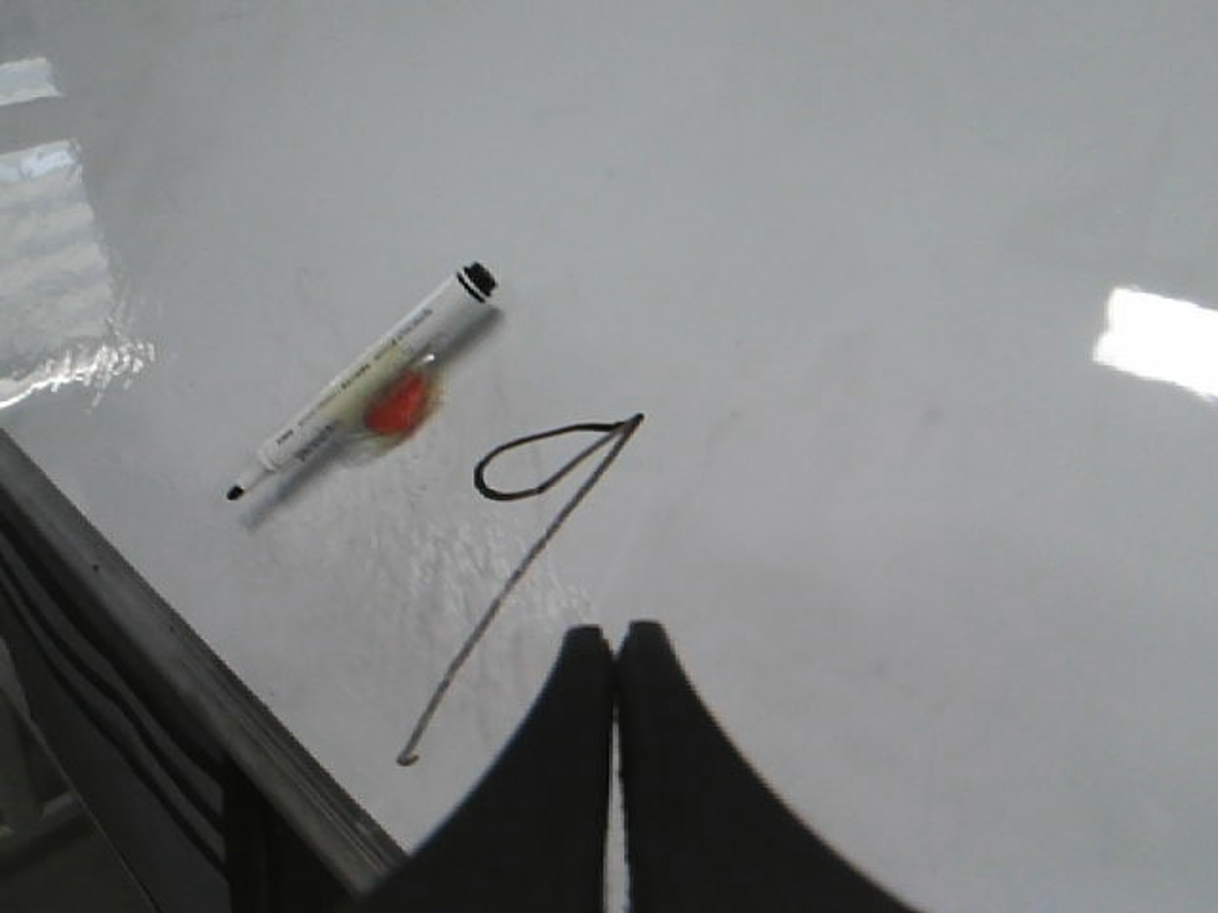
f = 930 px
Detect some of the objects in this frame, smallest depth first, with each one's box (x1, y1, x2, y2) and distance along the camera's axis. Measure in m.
- white marker: [226, 262, 497, 500], 0.369 m
- red object: [363, 373, 430, 436], 0.376 m

